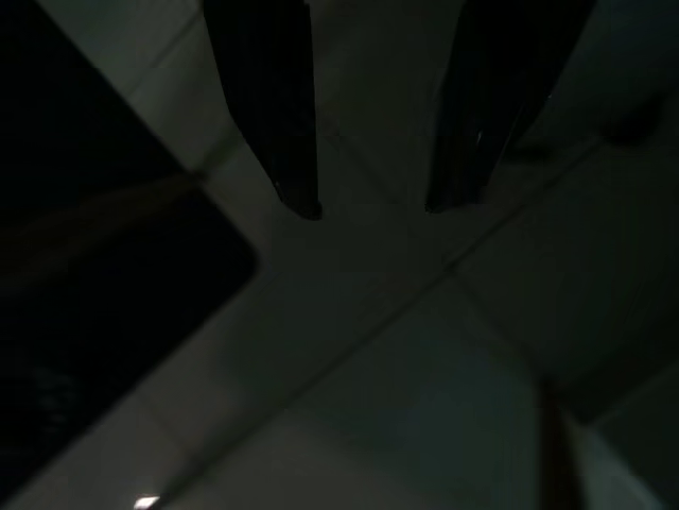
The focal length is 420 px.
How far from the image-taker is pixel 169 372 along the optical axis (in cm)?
79.0

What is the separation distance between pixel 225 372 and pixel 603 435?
1.979ft

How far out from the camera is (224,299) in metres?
0.754

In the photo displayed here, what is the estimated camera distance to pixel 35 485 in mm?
860

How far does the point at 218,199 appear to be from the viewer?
715mm

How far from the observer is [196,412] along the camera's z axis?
0.795 m

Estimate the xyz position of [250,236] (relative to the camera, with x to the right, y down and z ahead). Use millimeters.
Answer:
(-150, -43, 721)

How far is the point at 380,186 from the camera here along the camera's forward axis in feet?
2.209

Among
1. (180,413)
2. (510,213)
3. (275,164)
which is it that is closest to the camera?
(275,164)

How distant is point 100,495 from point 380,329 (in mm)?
675

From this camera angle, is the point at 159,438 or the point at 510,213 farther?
the point at 159,438

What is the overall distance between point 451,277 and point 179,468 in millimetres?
636

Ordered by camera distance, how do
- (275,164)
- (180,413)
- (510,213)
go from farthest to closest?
(180,413)
(510,213)
(275,164)

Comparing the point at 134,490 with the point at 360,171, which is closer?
the point at 360,171

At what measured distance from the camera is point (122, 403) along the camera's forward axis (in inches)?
31.82

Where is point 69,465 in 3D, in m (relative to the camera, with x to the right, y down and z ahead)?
(-0.546, 0.417, 0.841)

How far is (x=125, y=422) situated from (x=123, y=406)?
0.108ft

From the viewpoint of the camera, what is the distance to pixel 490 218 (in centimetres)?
66.4

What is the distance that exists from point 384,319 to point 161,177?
45.5 centimetres

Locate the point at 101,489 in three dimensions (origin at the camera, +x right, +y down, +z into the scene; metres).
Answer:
(-0.480, 0.463, 0.839)

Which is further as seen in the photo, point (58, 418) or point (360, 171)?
point (58, 418)

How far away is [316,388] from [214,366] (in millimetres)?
195

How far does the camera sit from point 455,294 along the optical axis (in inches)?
27.00
